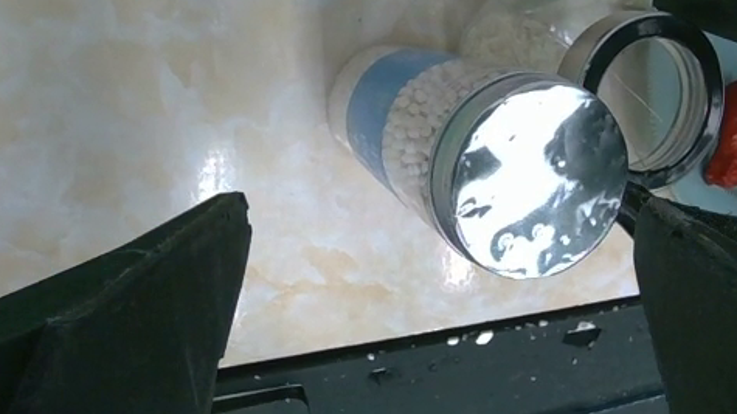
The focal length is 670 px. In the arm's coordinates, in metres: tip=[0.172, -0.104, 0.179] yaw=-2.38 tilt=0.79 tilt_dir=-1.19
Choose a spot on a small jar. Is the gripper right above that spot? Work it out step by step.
Small jar: at (484, 140)
Going straight down, the gripper lands at: (302, 119)
Gap right in the image ≈ 0.022 m
Gap up in the image ≈ 0.012 m (measured in the arm's xy plane; from this camera angle, the point appears below the landing spot)
Image right, in the arm's axes = (cos(yaw), sin(yaw)) = (cos(-2.38), sin(-2.38)) = (-0.724, -0.690)
Image up, in the arm's axes = (-sin(yaw), cos(yaw)) = (0.690, -0.724)
Move = gap right × image right + gap up × image up = 0.022 × (-0.724, -0.690) + 0.012 × (0.690, -0.724) = (-0.008, -0.024) m
Goal = tip + move = (0.172, -0.104) + (-0.008, -0.024) = (0.164, -0.128) m
Length of the move = √((-0.008)² + (-0.024)²) = 0.025 m
Lined up (within 0.02 m)? 0.025 ≥ 0.02, so no
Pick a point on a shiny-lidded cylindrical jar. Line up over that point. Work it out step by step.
Shiny-lidded cylindrical jar: at (567, 24)
Going straight down, the gripper lands at: (302, 119)
Gap right in the image ≈ 0.090 m
Gap up in the image ≈ 0.043 m
Image right, in the arm's axes = (cos(yaw), sin(yaw)) = (cos(-2.38), sin(-2.38)) = (-0.724, -0.690)
Image up, in the arm's axes = (-sin(yaw), cos(yaw)) = (0.690, -0.724)
Move = gap right × image right + gap up × image up = 0.090 × (-0.724, -0.690) + 0.043 × (0.690, -0.724) = (-0.035, -0.093) m
Goal = tip + move = (0.172, -0.104) + (-0.035, -0.093) = (0.137, -0.197) m
Length of the move = √((-0.035)² + (-0.093)²) = 0.099 m
Lined up to begin with (within 0.02 m)? 0.099 ≥ 0.02, so no
